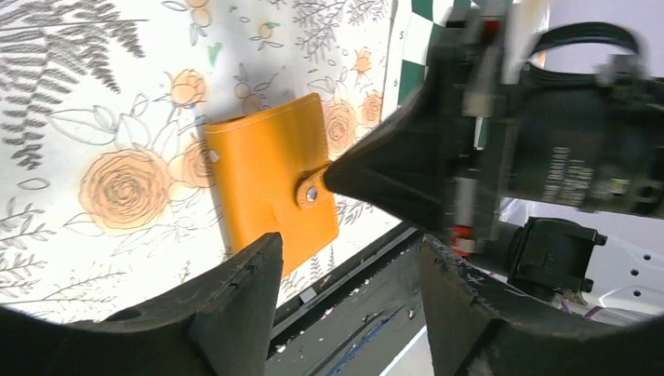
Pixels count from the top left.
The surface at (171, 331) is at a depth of 62 mm.
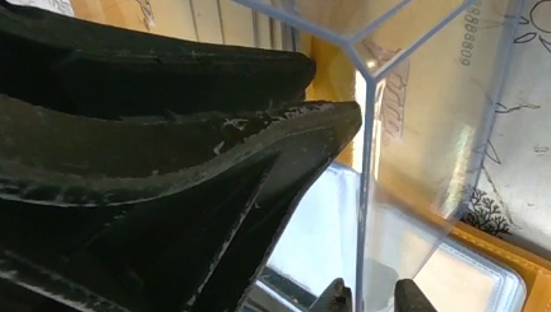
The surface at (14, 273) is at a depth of 81 mm.
